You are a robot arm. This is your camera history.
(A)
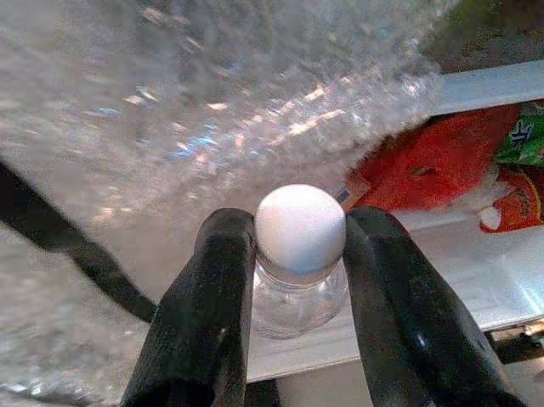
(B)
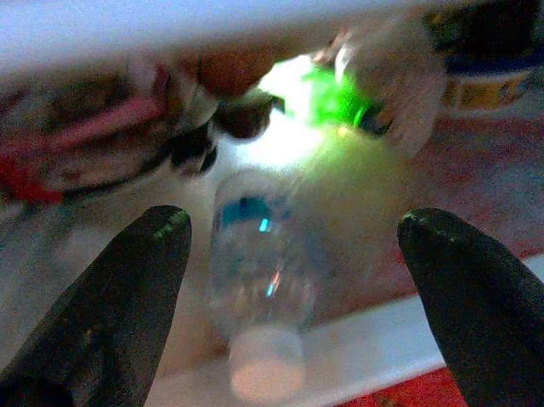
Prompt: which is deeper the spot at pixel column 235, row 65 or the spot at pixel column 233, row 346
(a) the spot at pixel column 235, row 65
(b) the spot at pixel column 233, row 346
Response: (a) the spot at pixel column 235, row 65

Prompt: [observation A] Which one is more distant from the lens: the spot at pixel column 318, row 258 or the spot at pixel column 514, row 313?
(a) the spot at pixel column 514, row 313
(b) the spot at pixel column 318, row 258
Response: (a) the spot at pixel column 514, row 313

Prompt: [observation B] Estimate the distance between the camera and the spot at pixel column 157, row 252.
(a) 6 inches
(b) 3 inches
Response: (b) 3 inches

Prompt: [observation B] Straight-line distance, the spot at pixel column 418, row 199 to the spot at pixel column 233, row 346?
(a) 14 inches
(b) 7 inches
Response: (b) 7 inches

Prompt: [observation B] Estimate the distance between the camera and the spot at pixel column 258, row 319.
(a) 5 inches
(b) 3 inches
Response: (a) 5 inches

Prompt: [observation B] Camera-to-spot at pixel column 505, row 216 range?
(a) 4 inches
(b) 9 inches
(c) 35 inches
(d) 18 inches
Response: (b) 9 inches

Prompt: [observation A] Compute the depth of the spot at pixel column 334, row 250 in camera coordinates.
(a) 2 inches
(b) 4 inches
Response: (b) 4 inches

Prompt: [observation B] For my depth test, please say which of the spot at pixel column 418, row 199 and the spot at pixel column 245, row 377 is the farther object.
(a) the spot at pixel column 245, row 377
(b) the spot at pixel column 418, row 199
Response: (b) the spot at pixel column 418, row 199

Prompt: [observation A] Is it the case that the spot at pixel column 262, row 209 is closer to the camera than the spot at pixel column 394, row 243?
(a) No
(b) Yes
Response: (a) No

